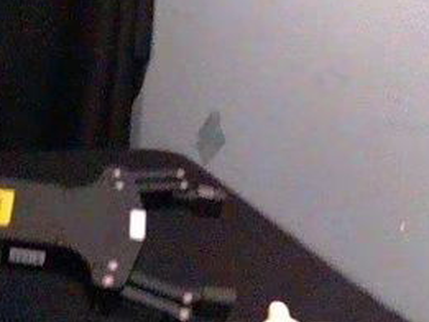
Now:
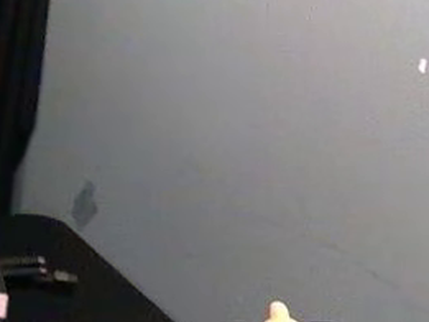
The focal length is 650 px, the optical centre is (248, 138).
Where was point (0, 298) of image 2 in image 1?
[137, 216]
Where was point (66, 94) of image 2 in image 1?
[183, 15]
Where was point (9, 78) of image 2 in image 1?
[121, 2]
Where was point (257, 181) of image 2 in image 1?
[426, 87]
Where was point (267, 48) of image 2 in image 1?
out of view
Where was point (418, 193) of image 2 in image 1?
out of view
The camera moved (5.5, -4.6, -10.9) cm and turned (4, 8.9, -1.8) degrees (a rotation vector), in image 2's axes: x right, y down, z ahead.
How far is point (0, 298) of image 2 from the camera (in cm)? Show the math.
Match in image 1: (137, 216)
Lens distortion: small
Without the rotation = (137, 216) rotated by (-4, -8.9, 1.8) degrees = (24, 261)
Shift in y = 261 − 298 = -37 px
Pixels from centre = 261 − 138 = 123 px
Depth = (focal length × move down − pixels from centre × move ahead) ÷ shift = (650 × (-4.6) − 123 × (-10.9)) ÷ (-37) = (-2990 − (-1340.7)) ÷ (-37) = -1649.3 ÷ (-37) = 44.6 cm
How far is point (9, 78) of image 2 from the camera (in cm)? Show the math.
Match in image 1: (121, 2)
Lens distortion: small
Without the rotation = (121, 2) rotated by (-4, -8.9, 1.8) degrees = (18, 38)
Shift in y = 38 − 78 = -40 px
Pixels from centre = 38 − 138 = -100 px
Depth = (focal length × move down − pixels from centre × move ahead) ÷ shift = (650 × (-4.6) − (-100) × (-10.9)) ÷ (-40) = (-2990 − 1090) ÷ (-40) = -4080 ÷ (-40) = 102.0 cm
